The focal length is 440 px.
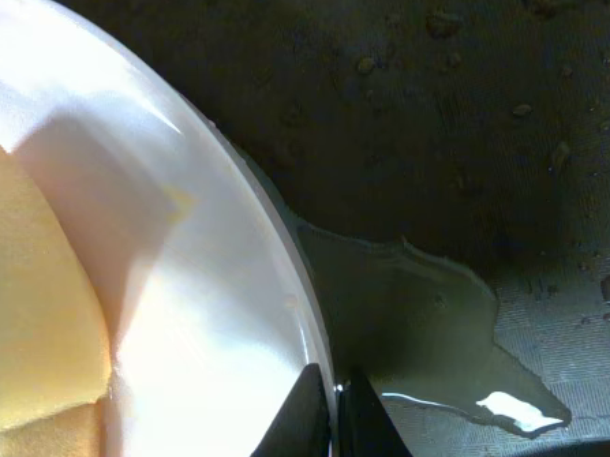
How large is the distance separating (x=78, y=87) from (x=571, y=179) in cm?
11.2

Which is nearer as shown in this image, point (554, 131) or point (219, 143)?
point (554, 131)

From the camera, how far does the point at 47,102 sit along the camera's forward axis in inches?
4.62

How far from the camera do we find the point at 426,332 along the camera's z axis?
0.092 metres

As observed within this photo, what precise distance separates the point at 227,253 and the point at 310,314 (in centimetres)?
2.5

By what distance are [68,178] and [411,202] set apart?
89 millimetres

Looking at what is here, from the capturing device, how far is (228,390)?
11.4 cm

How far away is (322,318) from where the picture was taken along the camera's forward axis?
0.326 ft

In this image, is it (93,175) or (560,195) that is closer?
(560,195)

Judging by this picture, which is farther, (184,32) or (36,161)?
(36,161)

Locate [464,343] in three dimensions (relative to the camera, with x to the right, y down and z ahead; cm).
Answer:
(3.3, 2.4, 8.9)

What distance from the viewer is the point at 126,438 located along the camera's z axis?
0.428 ft

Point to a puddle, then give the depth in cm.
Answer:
[449,321], 8.9 cm

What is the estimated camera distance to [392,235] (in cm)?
8.9

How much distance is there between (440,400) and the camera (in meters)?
0.094

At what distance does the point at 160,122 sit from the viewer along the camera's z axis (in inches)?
4.13

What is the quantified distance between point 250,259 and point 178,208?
0.072 ft

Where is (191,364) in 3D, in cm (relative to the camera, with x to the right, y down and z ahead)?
(-2.9, 3.6, 11.8)
